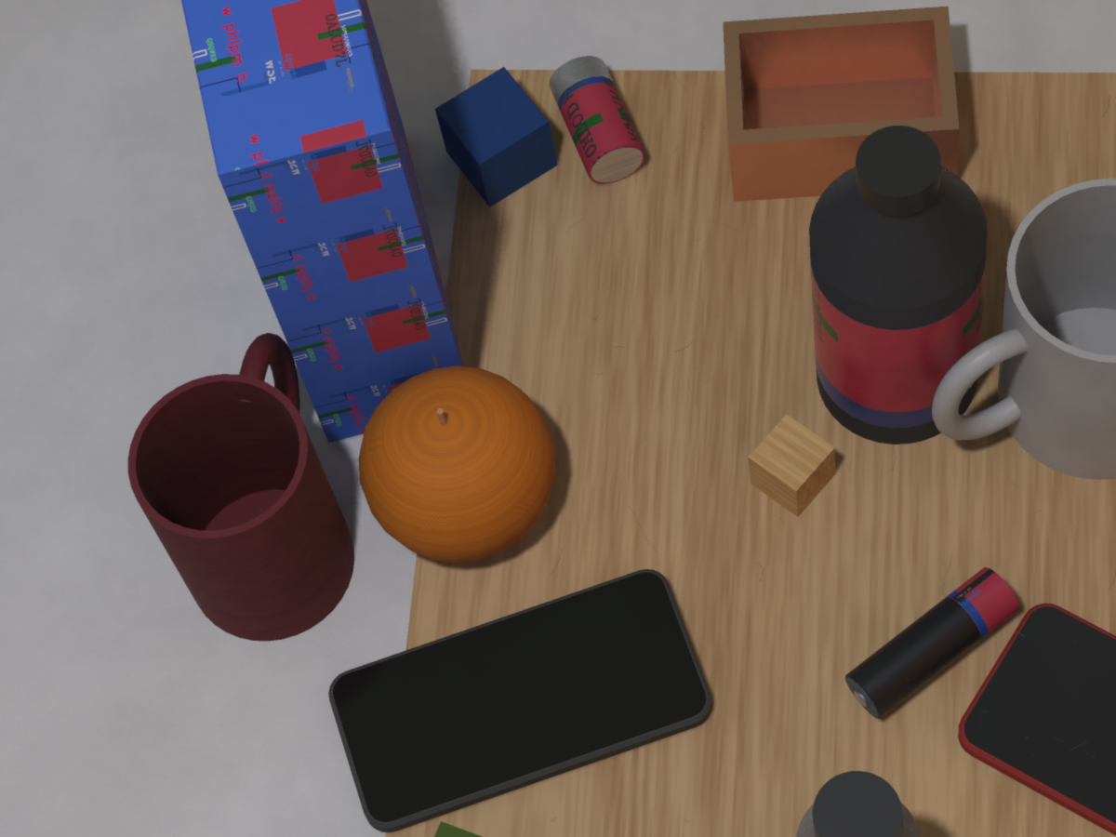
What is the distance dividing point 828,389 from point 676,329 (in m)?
0.077

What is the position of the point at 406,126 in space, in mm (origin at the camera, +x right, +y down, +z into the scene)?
(-66, -128, 1186)

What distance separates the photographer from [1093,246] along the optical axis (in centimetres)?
106.0

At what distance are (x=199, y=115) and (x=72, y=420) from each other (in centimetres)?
15.6

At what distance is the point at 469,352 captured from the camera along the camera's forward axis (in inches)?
44.51

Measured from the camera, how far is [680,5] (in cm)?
119.9

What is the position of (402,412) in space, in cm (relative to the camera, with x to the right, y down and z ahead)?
(-6.0, -0.2, 104.4)

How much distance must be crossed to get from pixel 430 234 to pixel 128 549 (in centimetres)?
18.2

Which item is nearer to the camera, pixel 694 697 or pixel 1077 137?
pixel 694 697

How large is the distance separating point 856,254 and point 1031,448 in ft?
0.458

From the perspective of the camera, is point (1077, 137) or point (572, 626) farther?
point (1077, 137)

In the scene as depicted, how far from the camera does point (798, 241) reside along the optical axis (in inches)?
44.78

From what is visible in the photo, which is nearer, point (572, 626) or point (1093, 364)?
point (1093, 364)

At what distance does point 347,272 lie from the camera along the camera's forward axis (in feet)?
3.304

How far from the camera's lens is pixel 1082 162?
1.140 meters

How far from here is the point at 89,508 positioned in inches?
43.99

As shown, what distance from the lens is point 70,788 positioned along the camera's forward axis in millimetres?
1062
